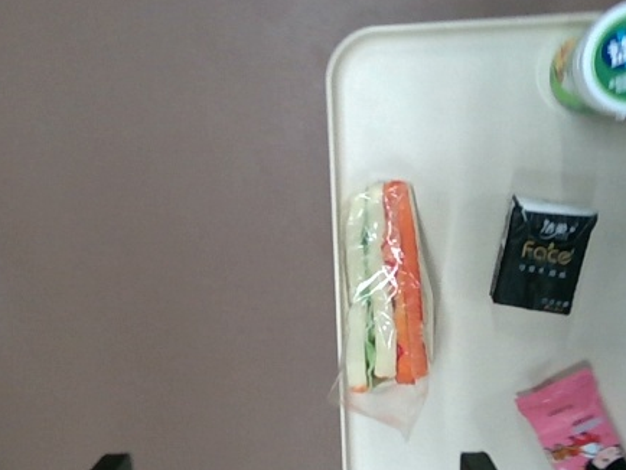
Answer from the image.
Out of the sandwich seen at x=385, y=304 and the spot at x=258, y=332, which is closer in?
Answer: the sandwich seen at x=385, y=304
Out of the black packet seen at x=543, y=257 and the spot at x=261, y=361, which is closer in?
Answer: the black packet seen at x=543, y=257
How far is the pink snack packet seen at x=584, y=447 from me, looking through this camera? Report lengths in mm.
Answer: 369 mm
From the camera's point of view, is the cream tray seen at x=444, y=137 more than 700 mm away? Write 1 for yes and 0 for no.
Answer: 0
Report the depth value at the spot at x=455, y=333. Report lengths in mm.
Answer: 408 mm
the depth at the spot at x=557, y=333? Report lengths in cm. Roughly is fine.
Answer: 39 cm
